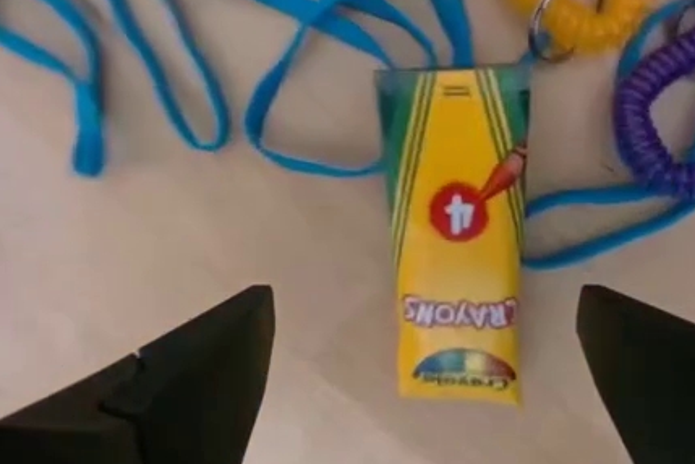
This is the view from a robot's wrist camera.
**The yellow crayon box seen at (459, 231) — how far ahead of the fingertips along the approach axis?**
Roughly 2.9 cm

**What lateral offset do the fingertips have to make up to be aligned with the yellow crayon box seen at (459, 231)?**
Right by 0.8 cm

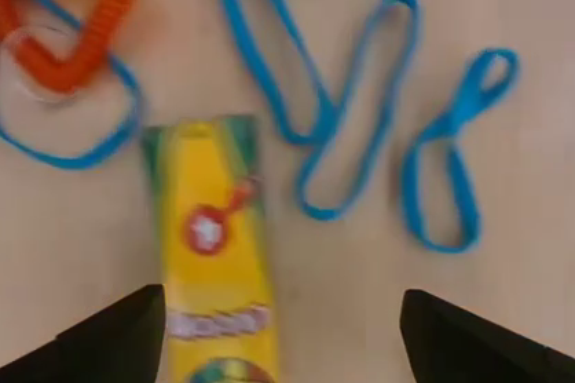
**The yellow packet — how far ahead of the fingertips along the approach axis?**
Roughly 1.3 cm

**What lateral offset do the fingertips have to make up to be aligned with the yellow packet?**
Left by 1.7 cm

